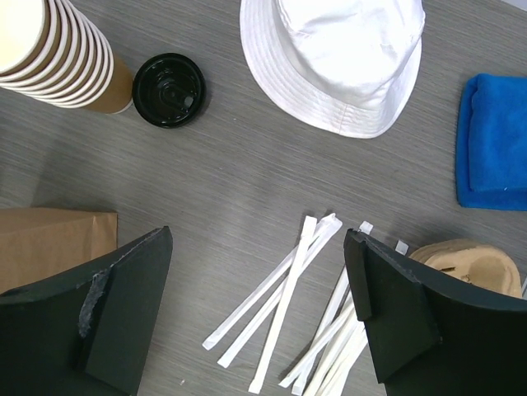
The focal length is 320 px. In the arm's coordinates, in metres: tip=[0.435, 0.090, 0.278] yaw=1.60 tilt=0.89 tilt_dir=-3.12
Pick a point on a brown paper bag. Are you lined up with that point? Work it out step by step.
Brown paper bag: pixel (44, 242)
Where the gripper would land if lowered straight down: (262, 215)
Error right in the image ≈ -0.181 m
Error up in the image ≈ -0.019 m
Image right, in the arm's axes = (cos(yaw), sin(yaw)) = (cos(1.60), sin(1.60)) = (-0.029, 1.000)
Image up, in the arm's axes = (-sin(yaw), cos(yaw)) = (-1.000, -0.029)
Move = error right · image right + error up · image up = -0.181 · (-0.029, 1.000) + (-0.019) · (-1.000, -0.029) = (0.024, -0.180) m
New position = tip + move = (0.435, 0.090) + (0.024, -0.180) = (0.459, -0.090) m
Length of the move = √(0.024² + (-0.180)²) = 0.182 m
Lined up (within 0.02 m)? 0.182 ≥ 0.02, so no
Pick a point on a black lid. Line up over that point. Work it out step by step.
Black lid: pixel (169, 82)
Where the gripper would land if lowered straight down: (262, 215)
Error right in the image ≈ -0.117 m
Error up in the image ≈ 0.164 m
Image right, in the arm's axes = (cos(yaw), sin(yaw)) = (cos(1.60), sin(1.60)) = (-0.029, 1.000)
Image up, in the arm's axes = (-sin(yaw), cos(yaw)) = (-1.000, -0.029)
Move = error right · image right + error up · image up = -0.117 · (-0.029, 1.000) + 0.164 · (-1.000, -0.029) = (-0.161, -0.122) m
New position = tip + move = (0.435, 0.090) + (-0.161, -0.122) = (0.274, -0.032) m
Length of the move = √((-0.161)² + (-0.122)²) = 0.202 m
Already lined up (within 0.02 m)? 0.202 ≥ 0.02, so no
